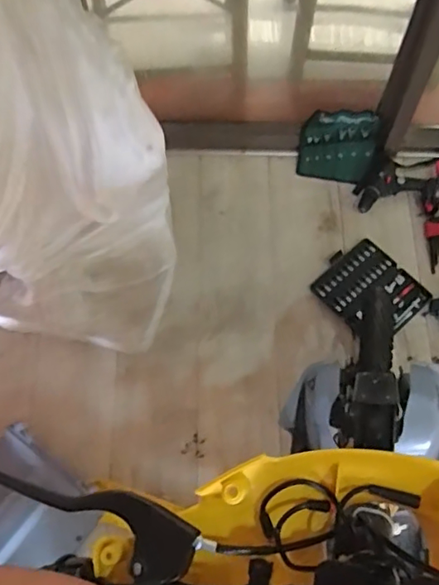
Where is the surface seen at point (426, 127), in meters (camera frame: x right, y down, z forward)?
(0.584, -0.463, 1.558)

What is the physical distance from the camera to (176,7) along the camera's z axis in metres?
1.738

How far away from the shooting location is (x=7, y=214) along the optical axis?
967mm

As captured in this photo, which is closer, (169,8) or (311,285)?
(311,285)

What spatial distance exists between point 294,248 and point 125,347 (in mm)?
528

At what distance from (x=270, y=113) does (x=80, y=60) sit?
1.028 metres

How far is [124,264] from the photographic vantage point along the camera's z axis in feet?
4.532

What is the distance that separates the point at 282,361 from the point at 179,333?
0.267 m

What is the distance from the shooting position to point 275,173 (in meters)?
1.583

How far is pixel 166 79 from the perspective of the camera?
1.627 meters

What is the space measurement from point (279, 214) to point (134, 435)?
710 mm

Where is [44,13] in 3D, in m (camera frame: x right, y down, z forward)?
(-0.237, -0.379, 0.798)

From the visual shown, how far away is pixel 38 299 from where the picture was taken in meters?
1.373

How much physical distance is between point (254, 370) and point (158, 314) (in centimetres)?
27.5

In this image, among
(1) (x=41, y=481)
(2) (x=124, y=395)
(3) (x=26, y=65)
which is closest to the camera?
(3) (x=26, y=65)

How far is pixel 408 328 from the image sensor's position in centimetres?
138.2

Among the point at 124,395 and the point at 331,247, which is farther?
the point at 331,247

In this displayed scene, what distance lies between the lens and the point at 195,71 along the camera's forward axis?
164.3 centimetres

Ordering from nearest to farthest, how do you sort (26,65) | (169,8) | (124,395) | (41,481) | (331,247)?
(26,65)
(41,481)
(124,395)
(331,247)
(169,8)

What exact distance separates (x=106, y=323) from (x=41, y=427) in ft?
0.970

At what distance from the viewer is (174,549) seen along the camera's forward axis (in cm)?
36.2

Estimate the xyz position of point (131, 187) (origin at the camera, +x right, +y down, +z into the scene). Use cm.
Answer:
(-15.9, -19.0, 103.6)

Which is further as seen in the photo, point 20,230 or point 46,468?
point 46,468
